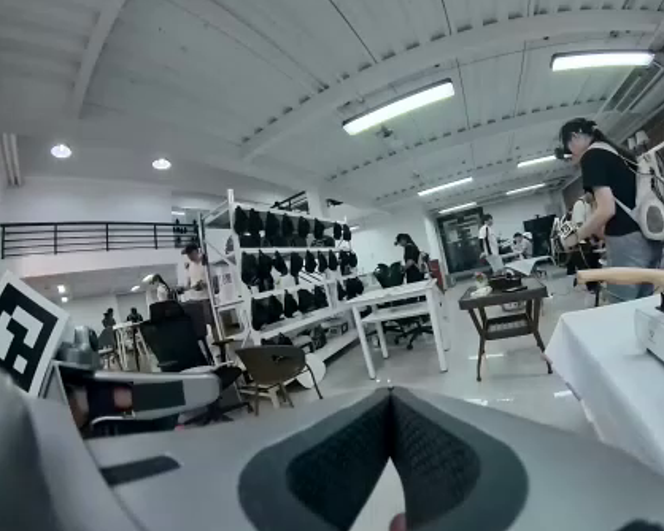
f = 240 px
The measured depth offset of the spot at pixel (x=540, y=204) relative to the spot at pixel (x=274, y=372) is 2.09 m.
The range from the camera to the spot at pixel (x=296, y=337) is 3.08 m.
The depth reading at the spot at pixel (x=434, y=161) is 4.49 m.
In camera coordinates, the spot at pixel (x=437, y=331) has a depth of 1.95 m.
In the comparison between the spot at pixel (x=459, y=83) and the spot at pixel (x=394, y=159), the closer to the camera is the spot at pixel (x=459, y=83).
